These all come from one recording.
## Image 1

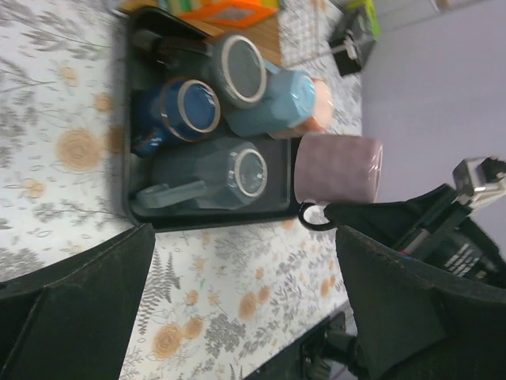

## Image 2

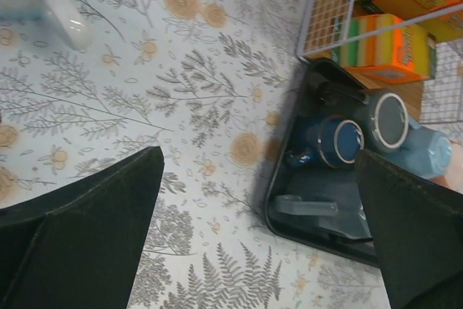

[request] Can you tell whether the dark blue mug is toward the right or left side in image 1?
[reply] Left.
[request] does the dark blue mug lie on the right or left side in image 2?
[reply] Right.
